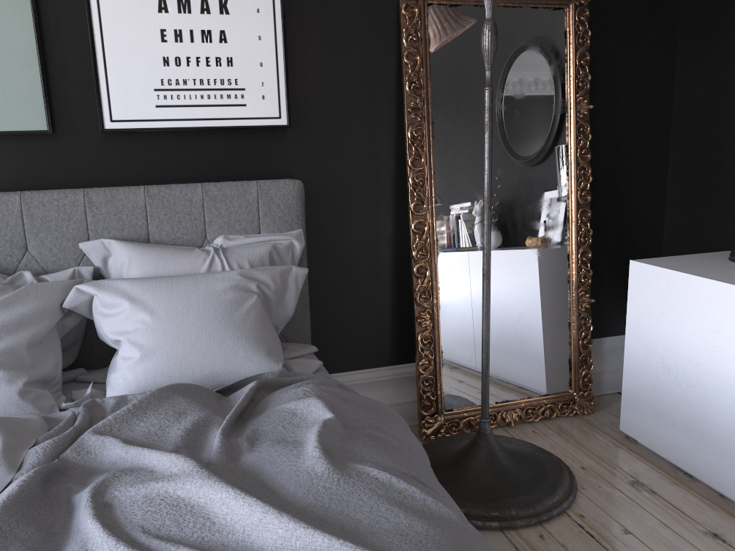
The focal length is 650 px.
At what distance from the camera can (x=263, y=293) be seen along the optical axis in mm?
2459

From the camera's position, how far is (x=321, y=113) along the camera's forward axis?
9.73 ft

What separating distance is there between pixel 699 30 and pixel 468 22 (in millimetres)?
1236

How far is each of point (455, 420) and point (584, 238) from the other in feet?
3.74

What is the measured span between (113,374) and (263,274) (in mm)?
644

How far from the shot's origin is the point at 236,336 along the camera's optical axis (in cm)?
226

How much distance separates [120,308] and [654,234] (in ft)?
9.33

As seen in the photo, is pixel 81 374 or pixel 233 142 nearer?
pixel 81 374

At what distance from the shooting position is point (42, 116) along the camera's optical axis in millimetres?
2591

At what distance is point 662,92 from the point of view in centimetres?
348

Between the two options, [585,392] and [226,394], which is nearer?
[226,394]

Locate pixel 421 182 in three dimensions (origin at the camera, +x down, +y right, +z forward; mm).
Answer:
(-433, 251, 3037)

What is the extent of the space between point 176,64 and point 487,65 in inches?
50.0

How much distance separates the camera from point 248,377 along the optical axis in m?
2.22

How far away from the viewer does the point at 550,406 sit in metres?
3.37

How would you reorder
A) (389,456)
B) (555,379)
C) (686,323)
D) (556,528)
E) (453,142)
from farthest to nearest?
(555,379)
(453,142)
(686,323)
(556,528)
(389,456)

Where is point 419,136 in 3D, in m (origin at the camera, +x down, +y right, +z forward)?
(-0.64, 0.24, 3.01)

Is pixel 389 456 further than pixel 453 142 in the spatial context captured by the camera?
No

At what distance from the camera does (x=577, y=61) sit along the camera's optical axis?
3218mm

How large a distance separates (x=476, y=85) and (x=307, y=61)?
2.65 feet

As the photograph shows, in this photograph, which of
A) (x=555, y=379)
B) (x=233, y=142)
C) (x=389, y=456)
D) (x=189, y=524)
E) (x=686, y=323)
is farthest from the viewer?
(x=555, y=379)

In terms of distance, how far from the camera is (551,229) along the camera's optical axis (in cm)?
329

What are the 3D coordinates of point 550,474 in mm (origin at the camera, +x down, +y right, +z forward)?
(836, 770, 2713)
